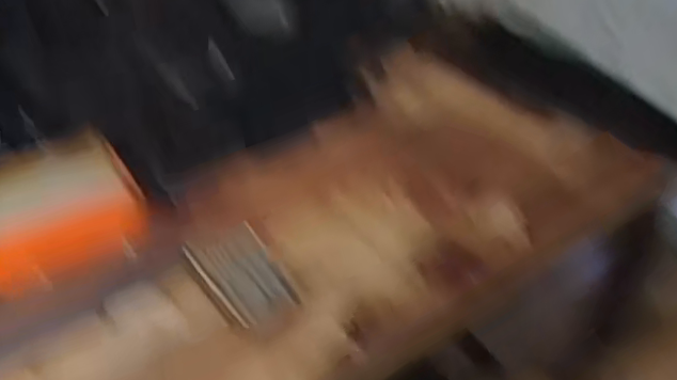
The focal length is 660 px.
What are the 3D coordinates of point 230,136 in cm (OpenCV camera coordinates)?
(-10.7, -5.3, 65.4)

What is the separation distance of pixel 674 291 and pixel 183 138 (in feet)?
1.707

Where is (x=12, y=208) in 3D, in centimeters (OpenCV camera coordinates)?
(-28.2, 1.6, 57.0)

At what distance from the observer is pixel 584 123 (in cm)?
66.4

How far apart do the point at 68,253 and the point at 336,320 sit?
233mm

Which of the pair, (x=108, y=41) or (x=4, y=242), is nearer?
(x=4, y=242)

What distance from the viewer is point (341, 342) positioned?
1.662 ft

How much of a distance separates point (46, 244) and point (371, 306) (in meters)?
0.279

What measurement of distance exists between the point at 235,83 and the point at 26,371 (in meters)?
0.334

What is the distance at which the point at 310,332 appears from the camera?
51.0cm

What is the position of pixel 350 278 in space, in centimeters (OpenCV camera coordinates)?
(1.0, 7.4, 55.3)

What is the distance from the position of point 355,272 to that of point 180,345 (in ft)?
0.499

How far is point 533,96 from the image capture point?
70.4 centimetres

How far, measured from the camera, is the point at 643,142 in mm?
626

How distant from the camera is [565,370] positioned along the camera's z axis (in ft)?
2.878

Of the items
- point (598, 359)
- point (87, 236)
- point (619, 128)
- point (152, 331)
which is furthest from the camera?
point (598, 359)

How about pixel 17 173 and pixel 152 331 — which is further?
pixel 17 173

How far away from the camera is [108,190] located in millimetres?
587

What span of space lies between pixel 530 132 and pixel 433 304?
9.80 inches

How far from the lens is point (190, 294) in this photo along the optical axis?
53.8 cm

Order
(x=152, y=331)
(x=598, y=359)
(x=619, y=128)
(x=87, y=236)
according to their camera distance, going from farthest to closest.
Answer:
(x=598, y=359) > (x=619, y=128) > (x=87, y=236) > (x=152, y=331)

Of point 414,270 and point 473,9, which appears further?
point 473,9

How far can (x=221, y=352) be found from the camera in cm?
49.9
